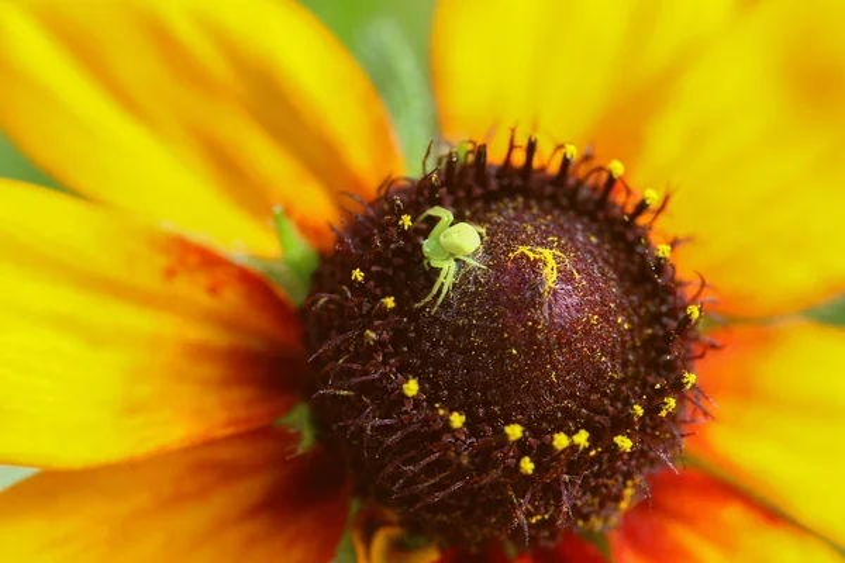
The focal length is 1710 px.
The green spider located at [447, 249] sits seven centimetres from the camera.
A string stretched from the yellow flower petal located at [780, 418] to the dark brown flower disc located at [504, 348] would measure two centimetres.
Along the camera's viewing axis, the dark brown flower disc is seven centimetres out.
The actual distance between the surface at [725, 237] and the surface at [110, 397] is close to three centimetres.
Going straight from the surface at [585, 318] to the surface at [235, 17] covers two centimetres.
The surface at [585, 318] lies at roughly seven centimetres from the camera.
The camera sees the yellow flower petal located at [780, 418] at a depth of eight centimetres.
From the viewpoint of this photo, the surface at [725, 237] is eight centimetres away.
